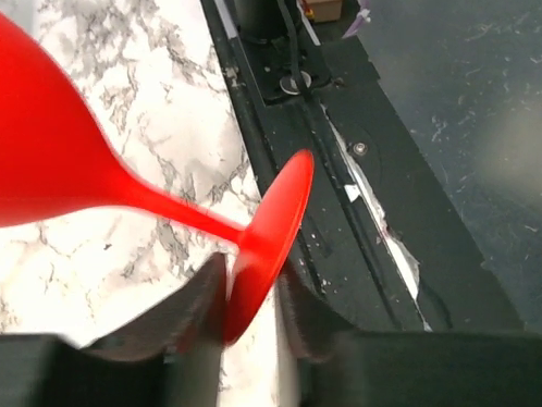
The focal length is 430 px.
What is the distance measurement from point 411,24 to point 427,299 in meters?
0.294

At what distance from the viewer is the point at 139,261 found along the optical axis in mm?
357

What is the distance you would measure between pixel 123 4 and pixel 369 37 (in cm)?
30.6

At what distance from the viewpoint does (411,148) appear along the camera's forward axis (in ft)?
1.229

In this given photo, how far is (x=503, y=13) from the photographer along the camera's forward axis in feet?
1.442

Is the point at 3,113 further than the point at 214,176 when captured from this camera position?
No

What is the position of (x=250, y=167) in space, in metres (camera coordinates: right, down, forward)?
(-0.018, -0.033, 0.388)

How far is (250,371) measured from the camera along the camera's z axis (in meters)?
0.304

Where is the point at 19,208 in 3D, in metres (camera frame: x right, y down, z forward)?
(-0.075, 0.001, 0.126)

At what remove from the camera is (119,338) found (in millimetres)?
76

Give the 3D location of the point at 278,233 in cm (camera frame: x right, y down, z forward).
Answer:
(0.2, 1.0, 13.5)

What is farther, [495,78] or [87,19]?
[87,19]

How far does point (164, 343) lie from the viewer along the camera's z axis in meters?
0.075

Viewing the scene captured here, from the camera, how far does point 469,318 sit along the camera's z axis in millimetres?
302

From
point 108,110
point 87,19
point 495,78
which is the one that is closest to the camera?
point 495,78

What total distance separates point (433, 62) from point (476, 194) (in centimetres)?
14.9

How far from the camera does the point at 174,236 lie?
36.4 cm

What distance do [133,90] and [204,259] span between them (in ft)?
0.709

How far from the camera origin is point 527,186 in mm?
345

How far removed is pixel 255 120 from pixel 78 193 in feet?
0.970

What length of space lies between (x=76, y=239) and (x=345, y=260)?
23.4 cm

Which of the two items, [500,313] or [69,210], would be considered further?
[500,313]

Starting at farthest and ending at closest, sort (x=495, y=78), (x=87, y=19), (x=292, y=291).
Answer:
1. (x=87, y=19)
2. (x=495, y=78)
3. (x=292, y=291)
